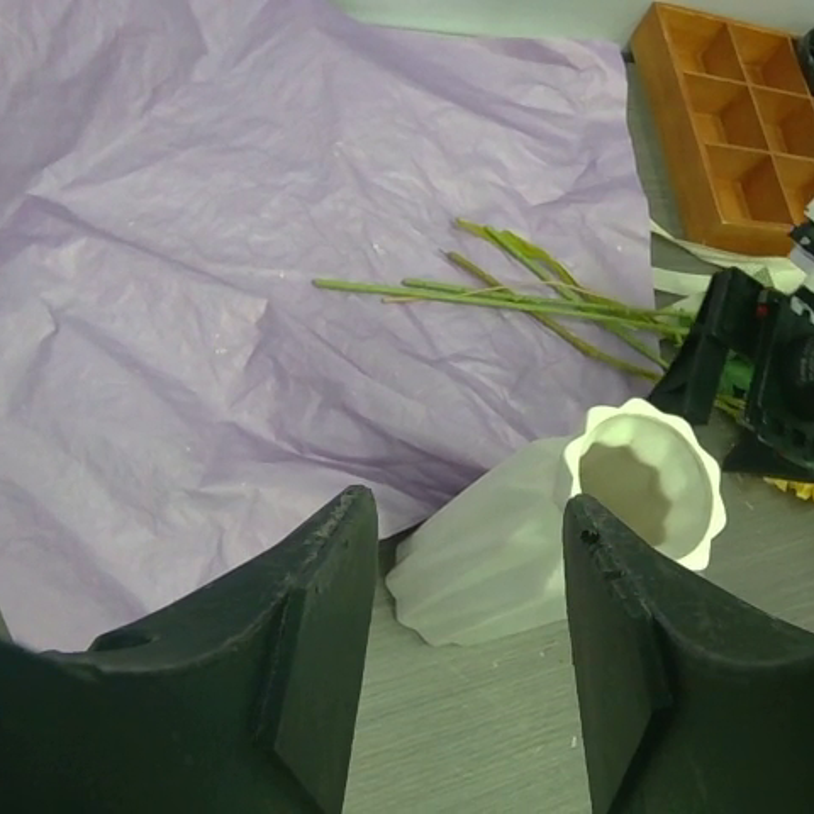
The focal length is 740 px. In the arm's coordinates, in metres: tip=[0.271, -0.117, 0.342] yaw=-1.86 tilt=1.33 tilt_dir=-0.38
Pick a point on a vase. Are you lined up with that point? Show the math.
Vase: at (475, 577)
Spot straight below the gripper: (270, 666)
Error right in the picture ≈ 0.074 m
Error up in the picture ≈ 0.030 m
Picture right, in the arm's axes = (cos(yaw), sin(yaw)) = (cos(-1.86), sin(-1.86)) = (-0.285, -0.958)
Picture up, in the arm's axes = (-sin(yaw), cos(yaw)) = (0.958, -0.285)
Move = error right × picture right + error up × picture up = 0.074 × (-0.285, -0.958) + 0.030 × (0.958, -0.285) = (0.008, -0.079) m
Goal = tip + move = (0.271, -0.117) + (0.008, -0.079) = (0.279, -0.196) m
Length of the move = √(0.008² + (-0.079)²) = 0.079 m
Lined up (within 0.02 m)? 0.079 ≥ 0.02, so no
